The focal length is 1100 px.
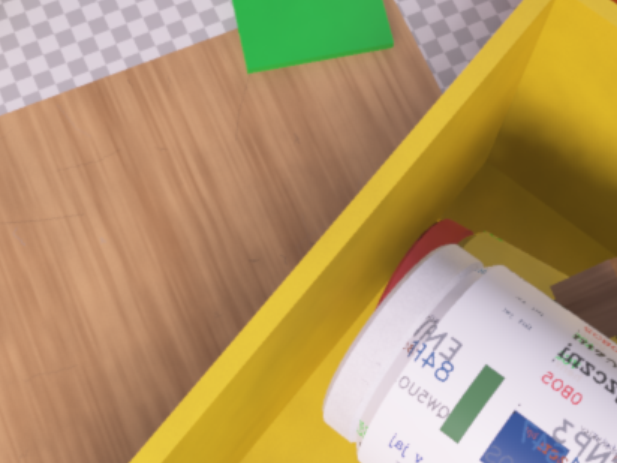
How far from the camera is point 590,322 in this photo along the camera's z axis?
41.8cm

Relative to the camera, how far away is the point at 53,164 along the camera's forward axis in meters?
0.56

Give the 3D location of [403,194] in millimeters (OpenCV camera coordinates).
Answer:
(35, -14, 408)

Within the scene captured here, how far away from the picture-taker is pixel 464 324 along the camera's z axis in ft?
1.15

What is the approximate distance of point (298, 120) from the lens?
0.57 meters

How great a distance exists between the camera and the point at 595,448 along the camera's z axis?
33.2 centimetres

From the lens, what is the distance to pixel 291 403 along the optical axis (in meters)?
0.52

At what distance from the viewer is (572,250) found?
548mm

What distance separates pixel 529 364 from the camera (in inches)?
13.58

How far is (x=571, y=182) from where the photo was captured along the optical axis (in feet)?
1.70
